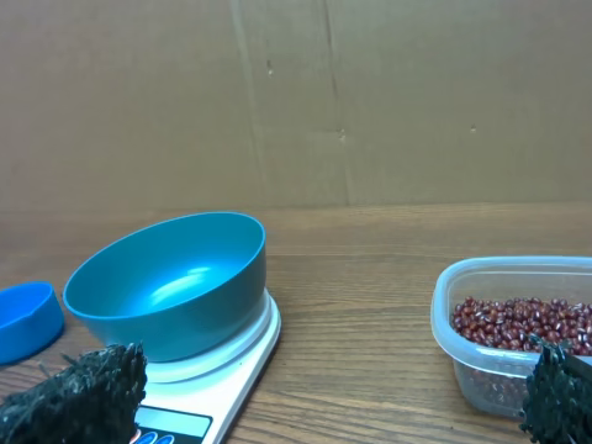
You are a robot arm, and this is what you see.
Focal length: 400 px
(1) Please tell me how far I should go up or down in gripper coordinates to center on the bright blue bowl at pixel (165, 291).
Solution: down: 16.4 cm
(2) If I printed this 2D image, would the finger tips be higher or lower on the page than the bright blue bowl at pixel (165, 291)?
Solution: lower
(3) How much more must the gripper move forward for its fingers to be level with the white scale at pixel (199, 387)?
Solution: 15.6 cm
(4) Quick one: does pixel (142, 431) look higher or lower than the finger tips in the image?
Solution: lower
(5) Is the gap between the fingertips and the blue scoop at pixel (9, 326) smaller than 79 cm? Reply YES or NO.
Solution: YES
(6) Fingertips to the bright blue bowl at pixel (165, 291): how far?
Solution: 36.1 cm
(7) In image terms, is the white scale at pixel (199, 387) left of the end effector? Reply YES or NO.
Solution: YES
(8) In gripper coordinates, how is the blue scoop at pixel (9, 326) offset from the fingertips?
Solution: left: 32.1 cm, down: 18.0 cm, forward: 23.0 cm
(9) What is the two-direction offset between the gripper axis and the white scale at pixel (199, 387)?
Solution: left: 11.3 cm, down: 17.8 cm
